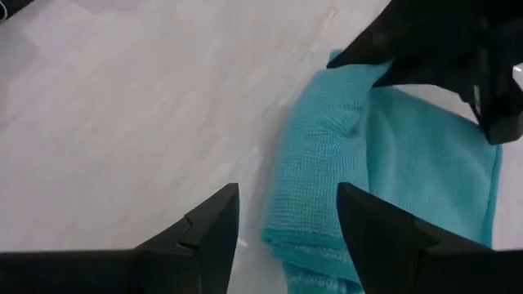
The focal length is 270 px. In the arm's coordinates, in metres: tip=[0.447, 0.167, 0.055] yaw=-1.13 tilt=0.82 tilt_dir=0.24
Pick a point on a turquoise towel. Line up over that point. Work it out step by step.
Turquoise towel: at (400, 143)
Where the gripper would land: (272, 207)
Gap right in the image ≈ 0.106 m
Gap up in the image ≈ 0.058 m
Image right, in the arm's axes = (cos(yaw), sin(yaw)) = (cos(-1.13), sin(-1.13)) = (0.427, -0.904)
Image up, in the arm's axes = (-sin(yaw), cos(yaw)) = (0.904, 0.427)
Move = gap right · image right + gap up · image up = 0.106 · (0.427, -0.904) + 0.058 · (0.904, 0.427) = (0.098, -0.071) m
Target = tip + move = (0.447, 0.167) + (0.098, -0.071) = (0.545, 0.096) m
Length of the move = √(0.098² + (-0.071)²) = 0.121 m
Lined up before the move (within 0.02 m)? 0.121 ≥ 0.02, so no
